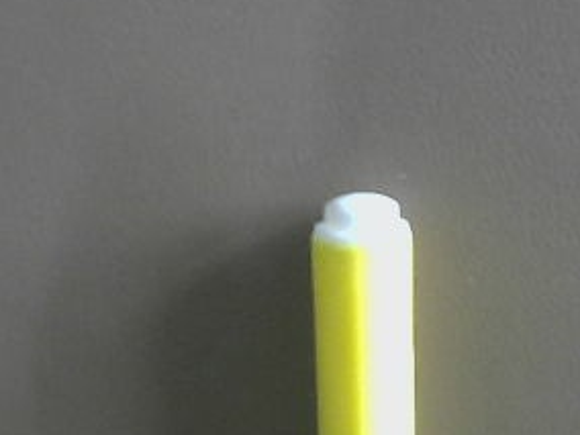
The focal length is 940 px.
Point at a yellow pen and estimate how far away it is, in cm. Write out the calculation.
Location: (364, 235)
Opposite edges: (319, 408), (413, 406)
Size in the image = sqrt((413 - 319)^2 + (408 - 406)^2) = 94 px
Actual size ≈ 1.5 cm
Depth = focal length * actual size / size in the image = 940 * 1.5 / 94 = 15.0 cm
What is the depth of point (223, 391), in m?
0.164
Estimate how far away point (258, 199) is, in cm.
16.1
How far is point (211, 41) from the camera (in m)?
0.159
